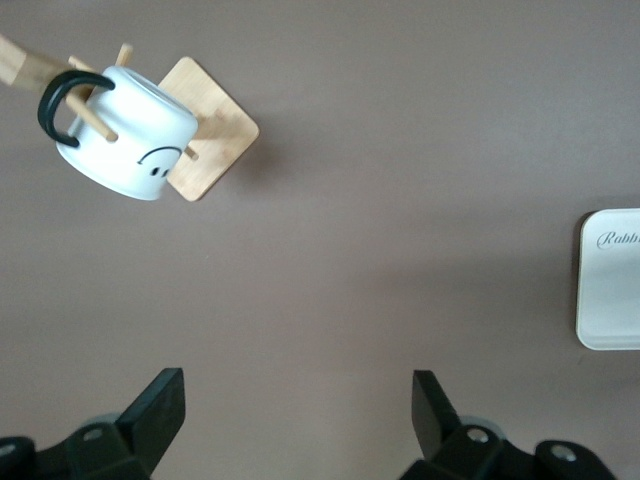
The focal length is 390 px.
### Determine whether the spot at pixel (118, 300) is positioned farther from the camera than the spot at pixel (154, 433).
Yes.

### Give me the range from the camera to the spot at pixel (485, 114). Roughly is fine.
576 mm.

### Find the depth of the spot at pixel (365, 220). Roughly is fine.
607 mm.

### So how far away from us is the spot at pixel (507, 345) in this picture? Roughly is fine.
621 mm.

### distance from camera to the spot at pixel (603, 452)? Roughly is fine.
637 mm.

